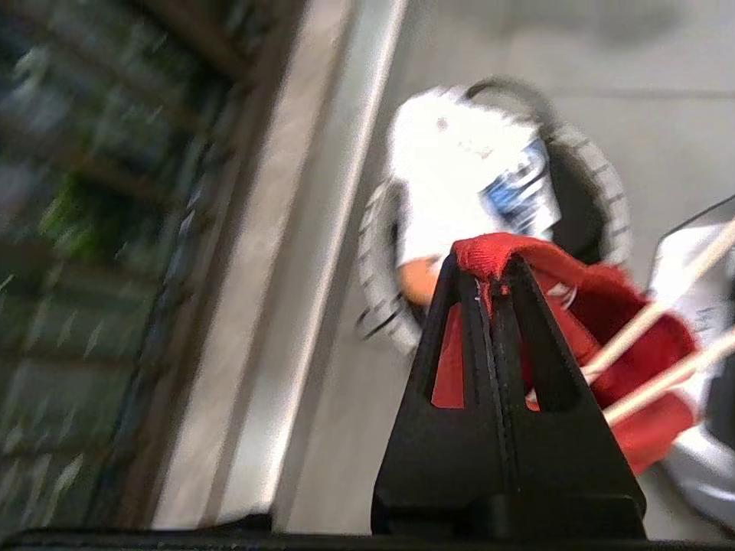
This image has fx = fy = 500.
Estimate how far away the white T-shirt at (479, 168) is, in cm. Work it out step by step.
Actual size ≈ 21.7 cm
Endpoints: (396, 179), (547, 159)
Size in the image = √((547 − 396)² + (179 − 159)²) = 152 px
Depth = focal length × actual size ÷ size in the image = 500 × 21.7 ÷ 152 = 71.4 cm
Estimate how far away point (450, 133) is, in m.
0.711
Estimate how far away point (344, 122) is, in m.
1.049
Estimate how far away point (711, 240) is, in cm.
66.9
